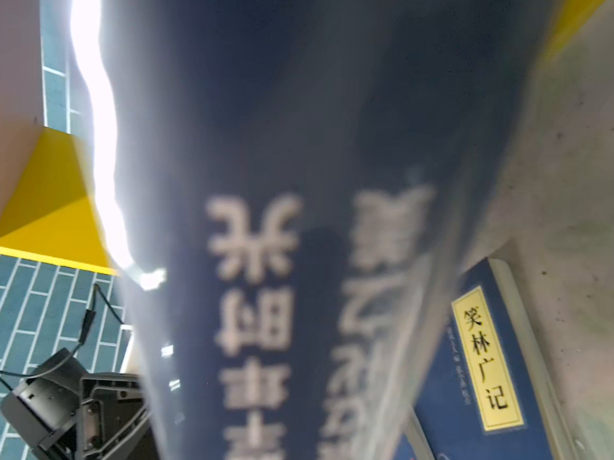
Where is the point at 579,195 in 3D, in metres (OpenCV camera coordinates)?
(0.175, -0.019, 0.260)

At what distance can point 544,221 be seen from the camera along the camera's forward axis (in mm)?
277

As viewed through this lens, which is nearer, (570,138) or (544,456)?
(544,456)

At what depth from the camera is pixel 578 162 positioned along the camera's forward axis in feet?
0.88

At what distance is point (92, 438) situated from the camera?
0.20 meters

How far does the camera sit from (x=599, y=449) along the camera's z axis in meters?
0.21

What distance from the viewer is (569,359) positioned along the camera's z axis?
0.24 m

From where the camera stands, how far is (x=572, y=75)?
28.8cm

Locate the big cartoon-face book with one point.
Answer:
(297, 218)

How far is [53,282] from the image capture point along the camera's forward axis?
2.506ft

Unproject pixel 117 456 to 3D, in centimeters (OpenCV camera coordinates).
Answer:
(-11.9, 13.3, 19.8)

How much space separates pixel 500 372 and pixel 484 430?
0.136ft

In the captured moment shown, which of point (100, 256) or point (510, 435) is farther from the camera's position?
point (100, 256)

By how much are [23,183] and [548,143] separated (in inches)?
20.73

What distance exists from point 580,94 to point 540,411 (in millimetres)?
200

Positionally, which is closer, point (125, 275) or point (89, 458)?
point (125, 275)

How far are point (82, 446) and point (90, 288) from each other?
0.72 metres

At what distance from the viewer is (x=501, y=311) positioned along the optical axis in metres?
0.27
